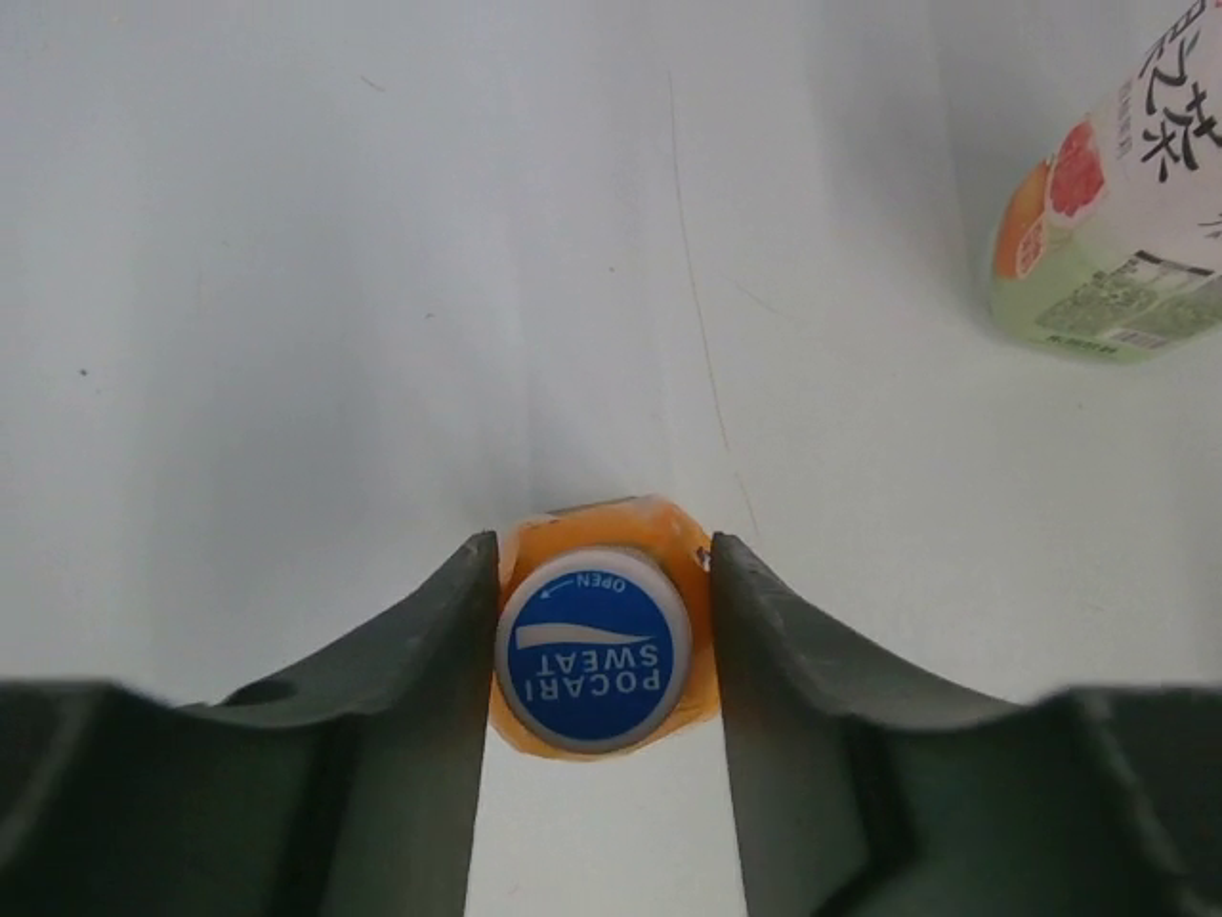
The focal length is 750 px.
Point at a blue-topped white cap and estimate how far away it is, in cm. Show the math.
Position in the image: (592, 631)
Opposite edges: (593, 549), (593, 753)
Size in the image = 753 - 549 = 204 px
Physical size ≈ 3.5 cm
Distance = focal length × physical size / size in the image = 750 × 3.5 / 204 = 12.9 cm
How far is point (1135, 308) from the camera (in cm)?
26.9
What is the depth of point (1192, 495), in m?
0.320
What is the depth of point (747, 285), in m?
0.344
